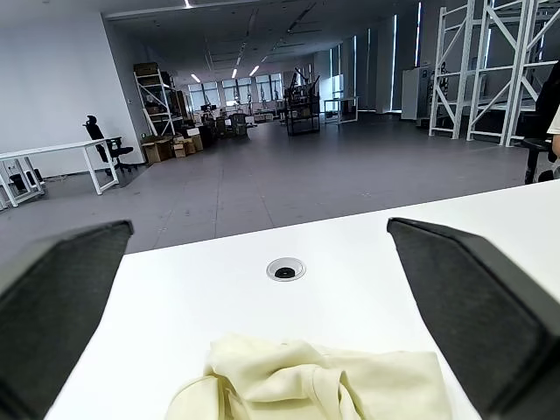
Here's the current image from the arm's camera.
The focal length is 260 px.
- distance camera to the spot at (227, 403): 24 centimetres
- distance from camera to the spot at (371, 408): 23 centimetres
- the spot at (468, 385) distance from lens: 6 centimetres
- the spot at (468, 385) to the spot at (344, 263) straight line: 38 centimetres
